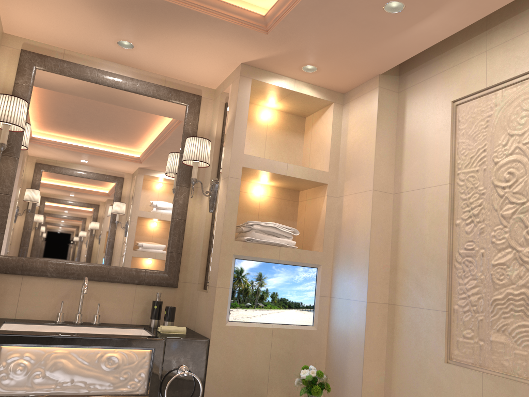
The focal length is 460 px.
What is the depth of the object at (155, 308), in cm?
280.2
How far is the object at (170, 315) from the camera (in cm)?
276.2
